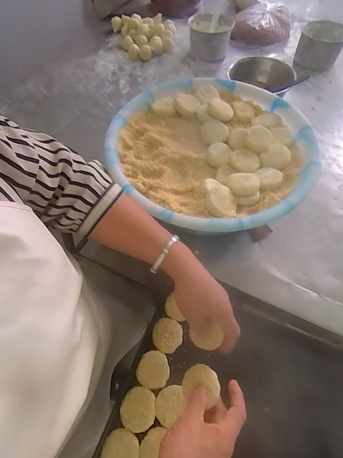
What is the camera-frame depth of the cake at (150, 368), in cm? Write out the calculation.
Edge pixels: (152, 350), (152, 390)
True size across the view ≈ 7.0 cm
Apparent size = 390 − 350 = 40 px
Focal length ≈ 250 px
Distance from the camera = focal length × true size / apparent size = 250 × 7.0 / 40 = 43.8 cm
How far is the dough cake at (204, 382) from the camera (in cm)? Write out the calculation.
Edge pixels: (207, 365), (207, 409)
True size across the view ≈ 6.5 cm
Apparent size = 409 − 365 = 44 px
Distance from the camera = focal length × true size / apparent size = 250 × 6.5 / 44 = 36.9 cm
